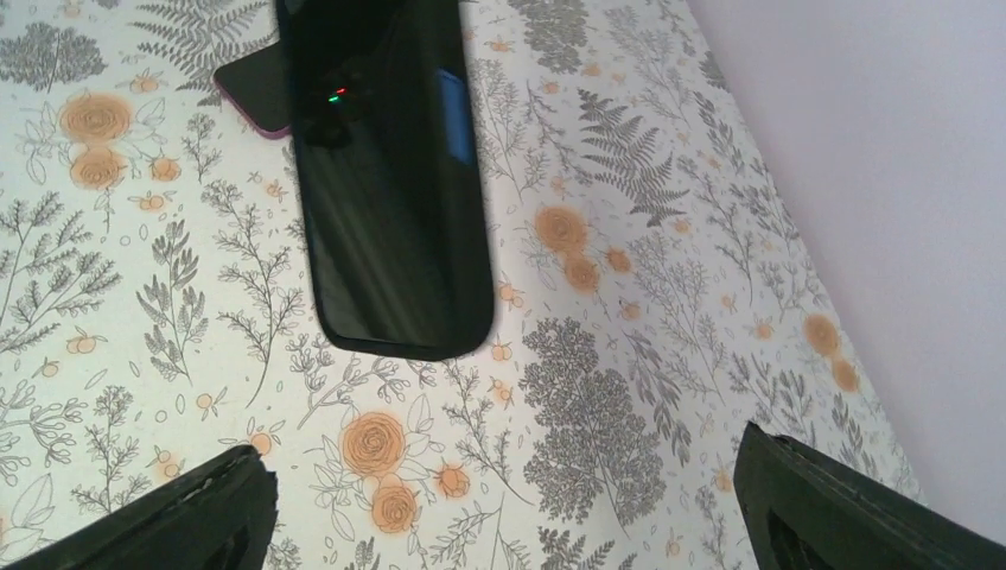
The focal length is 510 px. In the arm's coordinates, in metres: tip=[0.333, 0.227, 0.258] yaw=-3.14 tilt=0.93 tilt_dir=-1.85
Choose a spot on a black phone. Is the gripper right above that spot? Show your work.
Black phone: at (382, 130)
Where the gripper would land: (379, 508)
Offset right in the picture ~ -0.032 m
Offset up in the picture ~ 0.069 m
Picture right, in the arm's axes = (cos(yaw), sin(yaw)) = (cos(-3.14), sin(-3.14)) = (-1.000, -0.002)
Picture up, in the arm's axes = (-sin(yaw), cos(yaw)) = (0.002, -1.000)
Move = offset right * picture right + offset up * picture up = -0.032 * (-1.000, -0.002) + 0.069 * (0.002, -1.000) = (0.032, -0.069) m
New position = tip + move = (0.333, 0.227) + (0.032, -0.069) = (0.365, 0.158) m
Distance to move = sqrt(0.032**2 + (-0.069)**2) = 0.076 m
Lined up (within 0.02 m)? 0.076 >= 0.02, so no
